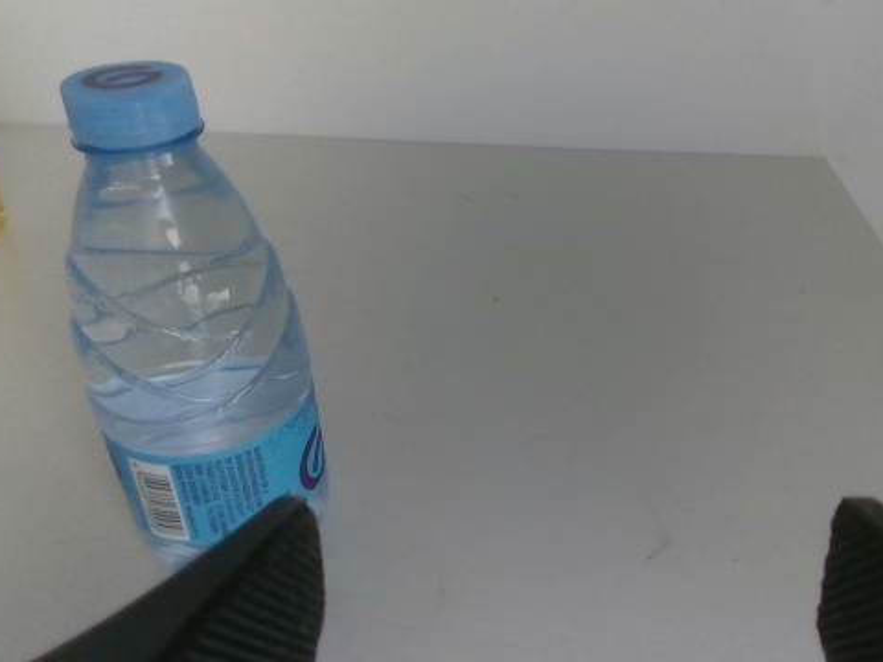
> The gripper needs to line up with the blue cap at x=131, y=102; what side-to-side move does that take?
left by 10.5 cm
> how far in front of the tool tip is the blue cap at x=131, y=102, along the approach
10.9 cm
